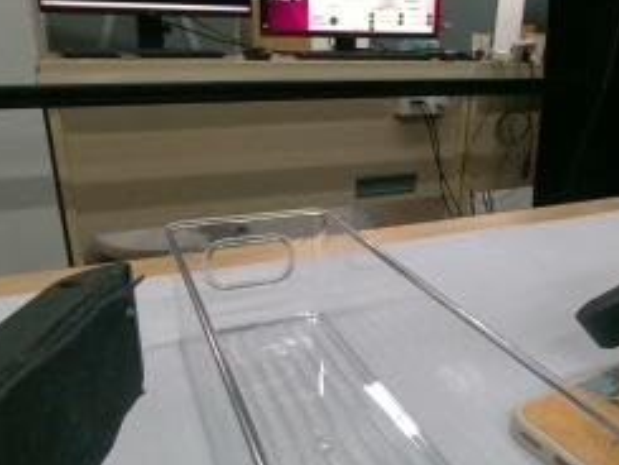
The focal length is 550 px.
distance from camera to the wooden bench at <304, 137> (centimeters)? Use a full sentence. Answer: The distance from the camera to the wooden bench at <304, 137> is 156.9 cm.
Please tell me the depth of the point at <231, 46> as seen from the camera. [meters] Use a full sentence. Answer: The camera sees the point at <231, 46> at a depth of 2.022 m.
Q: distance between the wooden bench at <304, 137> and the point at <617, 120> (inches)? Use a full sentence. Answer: The wooden bench at <304, 137> and the point at <617, 120> sit about 34.1 in from each other.
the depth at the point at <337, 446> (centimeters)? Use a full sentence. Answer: The point at <337, 446> appears at a camera distance of 24.7 cm.
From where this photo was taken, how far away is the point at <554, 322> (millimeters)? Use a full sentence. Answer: From where the picture was taken, the point at <554, 322> is about 361 mm away.
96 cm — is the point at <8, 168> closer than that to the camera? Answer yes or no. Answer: no
